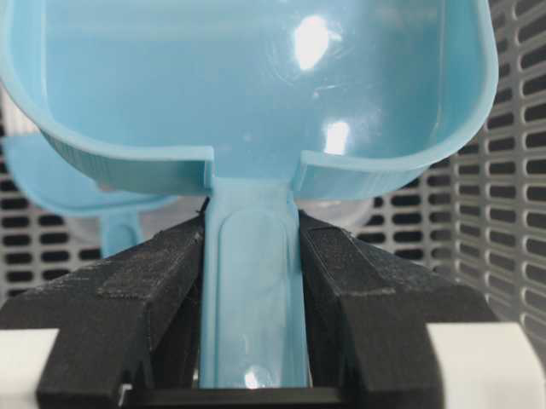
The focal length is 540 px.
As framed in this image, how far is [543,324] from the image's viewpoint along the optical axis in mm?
312

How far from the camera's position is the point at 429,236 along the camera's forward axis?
40.8cm

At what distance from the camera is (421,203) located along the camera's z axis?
408 millimetres

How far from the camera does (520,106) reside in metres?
0.325

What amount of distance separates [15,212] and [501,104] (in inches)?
12.98

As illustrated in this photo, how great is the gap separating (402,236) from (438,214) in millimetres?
32

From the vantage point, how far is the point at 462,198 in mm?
388

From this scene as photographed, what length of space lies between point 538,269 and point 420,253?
0.104m

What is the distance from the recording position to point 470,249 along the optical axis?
384 millimetres

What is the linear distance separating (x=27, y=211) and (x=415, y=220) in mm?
281

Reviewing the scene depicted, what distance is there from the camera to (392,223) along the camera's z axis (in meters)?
0.407

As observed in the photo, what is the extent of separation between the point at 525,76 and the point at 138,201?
245 millimetres

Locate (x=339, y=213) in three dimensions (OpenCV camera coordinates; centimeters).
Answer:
(4.9, 0.8, 34.9)

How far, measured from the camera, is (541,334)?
0.314 metres

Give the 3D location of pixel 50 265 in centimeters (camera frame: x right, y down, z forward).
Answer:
(-14.5, 4.4, 36.9)

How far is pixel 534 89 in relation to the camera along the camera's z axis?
31.8 centimetres

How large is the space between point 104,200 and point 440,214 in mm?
244

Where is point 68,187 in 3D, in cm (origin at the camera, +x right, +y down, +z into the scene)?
(-12.2, -0.9, 34.0)
